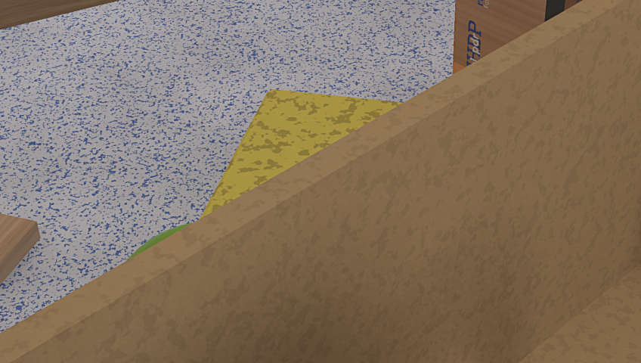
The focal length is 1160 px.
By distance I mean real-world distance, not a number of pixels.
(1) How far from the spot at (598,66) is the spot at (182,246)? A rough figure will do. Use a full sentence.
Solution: The Euclidean distance from the spot at (182,246) to the spot at (598,66) measures 146 mm.
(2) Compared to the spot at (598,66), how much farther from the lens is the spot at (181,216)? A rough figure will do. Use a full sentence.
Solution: The range offset of the spot at (181,216) beyond the spot at (598,66) is 118 mm.
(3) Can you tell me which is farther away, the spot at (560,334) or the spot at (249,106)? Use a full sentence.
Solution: Of the spot at (560,334) and the spot at (249,106), the more remote from the camera is the spot at (249,106).
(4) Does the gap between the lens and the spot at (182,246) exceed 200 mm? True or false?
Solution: True
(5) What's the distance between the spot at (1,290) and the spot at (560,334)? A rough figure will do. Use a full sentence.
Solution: Taking depth into account, the spot at (1,290) and the spot at (560,334) are 197 mm apart.
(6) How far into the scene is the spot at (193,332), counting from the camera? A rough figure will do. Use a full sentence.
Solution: The z-distance from the camera to the spot at (193,332) is 251 mm.
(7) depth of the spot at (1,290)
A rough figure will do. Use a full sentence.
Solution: The z-distance from the camera to the spot at (1,290) is 416 mm.
